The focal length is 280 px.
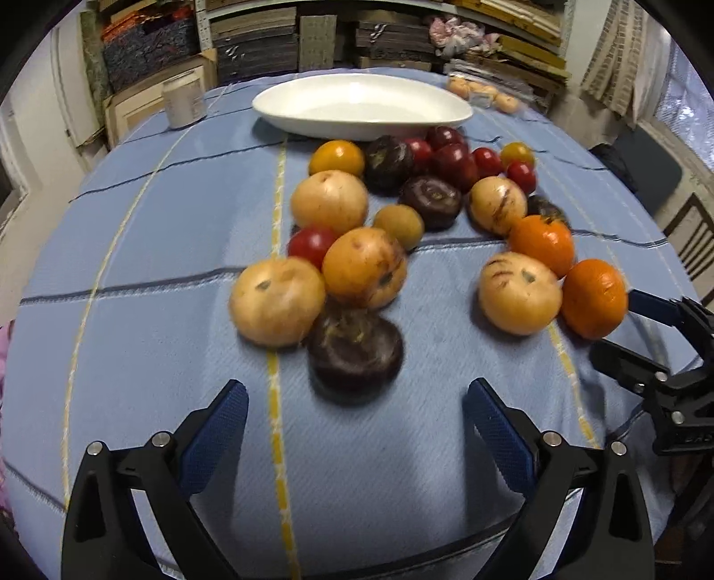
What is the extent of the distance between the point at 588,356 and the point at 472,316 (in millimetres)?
87

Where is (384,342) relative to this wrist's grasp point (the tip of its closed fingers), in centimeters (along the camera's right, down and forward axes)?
(1.0, -1.9, -2.2)

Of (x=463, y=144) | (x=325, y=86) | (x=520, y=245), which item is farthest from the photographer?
(x=325, y=86)

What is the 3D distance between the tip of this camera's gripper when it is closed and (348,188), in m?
0.100

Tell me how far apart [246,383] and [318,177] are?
11.5cm

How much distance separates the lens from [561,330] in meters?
0.136

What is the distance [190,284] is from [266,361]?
73 millimetres

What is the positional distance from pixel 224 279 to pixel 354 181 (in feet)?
0.311

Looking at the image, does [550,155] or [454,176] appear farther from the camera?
[550,155]

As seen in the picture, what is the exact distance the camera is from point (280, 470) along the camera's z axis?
0.097m

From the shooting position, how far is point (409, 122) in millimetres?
188

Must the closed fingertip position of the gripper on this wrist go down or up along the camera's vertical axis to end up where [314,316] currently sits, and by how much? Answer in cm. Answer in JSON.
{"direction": "up", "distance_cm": 3.0}

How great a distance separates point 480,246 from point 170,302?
20.2 cm

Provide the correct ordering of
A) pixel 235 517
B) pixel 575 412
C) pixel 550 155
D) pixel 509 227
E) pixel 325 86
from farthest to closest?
pixel 325 86, pixel 550 155, pixel 509 227, pixel 575 412, pixel 235 517

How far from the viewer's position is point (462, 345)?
13.1 centimetres

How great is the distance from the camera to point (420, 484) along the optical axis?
0.096 meters

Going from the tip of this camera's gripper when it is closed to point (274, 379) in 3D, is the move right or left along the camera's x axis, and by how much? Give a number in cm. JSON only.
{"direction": "left", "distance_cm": 3.9}

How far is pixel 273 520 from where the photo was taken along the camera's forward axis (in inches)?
3.33

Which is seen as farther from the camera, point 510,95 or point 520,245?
point 510,95

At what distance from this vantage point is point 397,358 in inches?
4.22

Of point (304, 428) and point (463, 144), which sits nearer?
point (304, 428)

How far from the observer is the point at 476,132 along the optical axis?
0.279 meters

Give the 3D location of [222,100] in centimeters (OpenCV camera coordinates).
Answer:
(-25.3, -37.8, 35.9)

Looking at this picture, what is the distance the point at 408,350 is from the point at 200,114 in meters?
0.449

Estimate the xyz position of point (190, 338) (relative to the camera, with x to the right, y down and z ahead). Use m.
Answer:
(-0.090, 0.019, 0.127)

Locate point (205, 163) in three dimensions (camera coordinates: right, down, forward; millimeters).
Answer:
(-157, -144, 221)

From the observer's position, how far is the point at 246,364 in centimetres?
12.2
